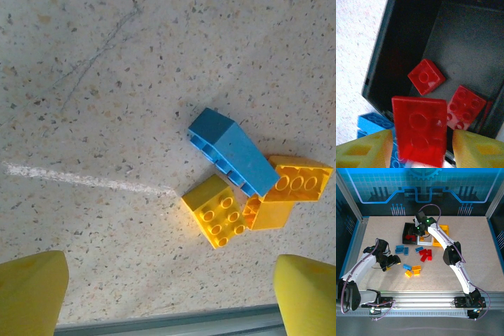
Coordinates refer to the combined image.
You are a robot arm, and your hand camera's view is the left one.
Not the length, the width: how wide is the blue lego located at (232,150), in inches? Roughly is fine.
1in or so.
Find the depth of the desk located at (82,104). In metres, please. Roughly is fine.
The desk located at (82,104) sits about 0.15m away.
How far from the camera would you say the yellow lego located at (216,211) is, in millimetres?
Estimated at 194mm.
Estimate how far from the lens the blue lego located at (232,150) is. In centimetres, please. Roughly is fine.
About 16cm.
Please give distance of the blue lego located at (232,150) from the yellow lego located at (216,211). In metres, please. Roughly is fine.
~0.05m
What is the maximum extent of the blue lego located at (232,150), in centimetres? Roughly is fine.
It's about 7cm long.
